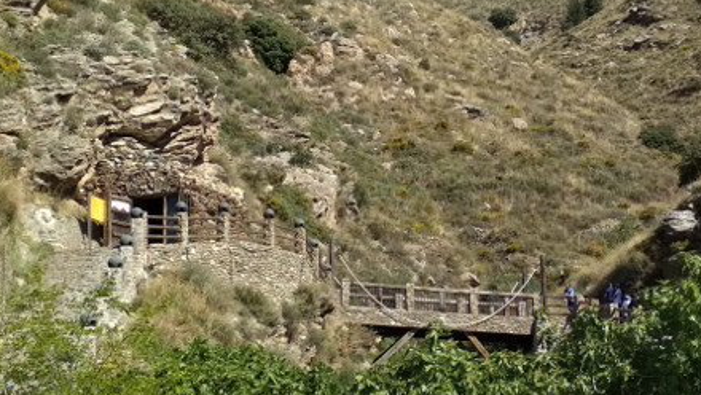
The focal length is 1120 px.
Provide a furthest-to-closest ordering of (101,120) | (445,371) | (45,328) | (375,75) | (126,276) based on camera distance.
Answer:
(375,75), (101,120), (126,276), (45,328), (445,371)

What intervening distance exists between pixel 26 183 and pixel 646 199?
105 feet

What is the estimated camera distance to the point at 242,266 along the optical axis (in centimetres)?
3216

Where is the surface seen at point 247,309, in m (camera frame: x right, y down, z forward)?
(-2.81, 3.09, 30.94)

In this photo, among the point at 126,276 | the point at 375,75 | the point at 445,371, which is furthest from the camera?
the point at 375,75

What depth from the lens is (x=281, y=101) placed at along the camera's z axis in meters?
51.6

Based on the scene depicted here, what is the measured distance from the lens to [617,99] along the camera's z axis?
67.8 meters

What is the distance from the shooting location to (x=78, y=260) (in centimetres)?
2842

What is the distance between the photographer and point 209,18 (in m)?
53.3

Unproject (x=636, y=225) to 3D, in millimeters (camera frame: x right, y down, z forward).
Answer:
(12746, 1242, 49372)

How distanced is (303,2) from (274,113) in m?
14.0

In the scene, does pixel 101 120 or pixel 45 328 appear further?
pixel 101 120

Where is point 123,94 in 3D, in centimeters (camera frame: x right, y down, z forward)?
(-730, -331, 3650)

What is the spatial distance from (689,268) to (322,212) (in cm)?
3223

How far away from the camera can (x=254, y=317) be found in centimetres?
3082

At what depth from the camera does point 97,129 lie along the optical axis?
34.9 m

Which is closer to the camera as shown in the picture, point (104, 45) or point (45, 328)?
point (45, 328)

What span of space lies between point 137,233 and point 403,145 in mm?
25379

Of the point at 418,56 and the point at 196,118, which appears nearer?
the point at 196,118

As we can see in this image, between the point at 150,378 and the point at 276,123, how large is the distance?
32.8m

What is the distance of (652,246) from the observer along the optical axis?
128ft

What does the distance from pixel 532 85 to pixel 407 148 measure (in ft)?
48.8

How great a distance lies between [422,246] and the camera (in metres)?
46.8
